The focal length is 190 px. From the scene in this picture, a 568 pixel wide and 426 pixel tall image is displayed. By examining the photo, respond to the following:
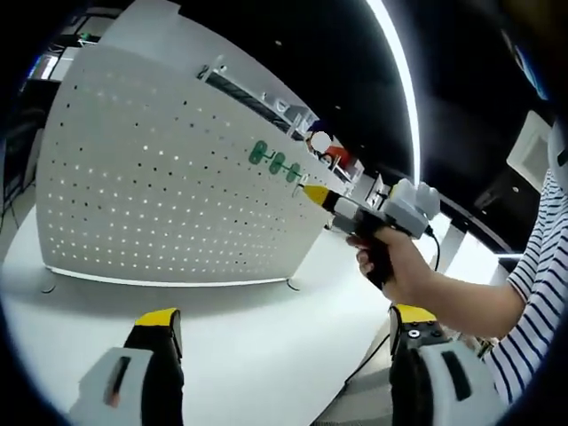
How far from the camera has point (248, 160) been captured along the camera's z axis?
12.15 inches

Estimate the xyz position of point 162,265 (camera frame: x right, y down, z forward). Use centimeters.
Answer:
(-23.3, 8.5, 29.5)

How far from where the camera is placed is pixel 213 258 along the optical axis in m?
0.37

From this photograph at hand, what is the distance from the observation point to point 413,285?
0.18 m

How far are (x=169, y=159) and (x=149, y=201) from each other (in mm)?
72

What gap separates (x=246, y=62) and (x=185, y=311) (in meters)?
3.10

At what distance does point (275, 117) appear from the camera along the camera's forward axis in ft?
8.54

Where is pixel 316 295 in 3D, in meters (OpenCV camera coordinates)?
(0.109, 0.262, 0.617)

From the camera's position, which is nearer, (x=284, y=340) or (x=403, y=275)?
(x=403, y=275)

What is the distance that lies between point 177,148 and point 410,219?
1.078ft

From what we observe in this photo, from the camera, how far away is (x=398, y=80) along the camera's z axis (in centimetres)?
160.3

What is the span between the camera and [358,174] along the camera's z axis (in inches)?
189.79

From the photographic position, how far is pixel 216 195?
0.30m

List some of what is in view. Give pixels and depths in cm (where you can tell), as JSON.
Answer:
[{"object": "white table", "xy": [257, 355], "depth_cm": 28.7}, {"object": "white perforated mounting board", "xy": [160, 186], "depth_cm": 23.3}, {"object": "striped sleeve", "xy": [526, 273]}]

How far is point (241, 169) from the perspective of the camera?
0.31m

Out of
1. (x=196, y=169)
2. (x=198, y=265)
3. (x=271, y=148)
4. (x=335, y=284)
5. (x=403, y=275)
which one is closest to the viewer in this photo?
(x=403, y=275)

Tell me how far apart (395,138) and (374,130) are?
0.46 metres

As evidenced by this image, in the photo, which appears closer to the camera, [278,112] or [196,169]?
[196,169]
